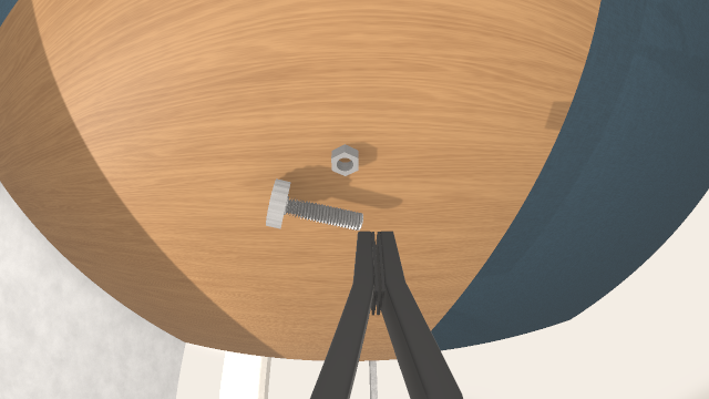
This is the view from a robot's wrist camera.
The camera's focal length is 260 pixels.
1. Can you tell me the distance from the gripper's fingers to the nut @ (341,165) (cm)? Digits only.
10.1
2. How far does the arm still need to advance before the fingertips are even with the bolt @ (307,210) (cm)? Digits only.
7.8
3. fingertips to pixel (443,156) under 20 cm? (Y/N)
Y.
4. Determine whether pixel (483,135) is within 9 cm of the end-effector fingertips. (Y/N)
N.
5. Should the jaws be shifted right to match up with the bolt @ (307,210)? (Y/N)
N.
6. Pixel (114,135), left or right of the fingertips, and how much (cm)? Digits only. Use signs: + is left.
+22.6
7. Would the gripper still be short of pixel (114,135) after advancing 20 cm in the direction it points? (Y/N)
N.
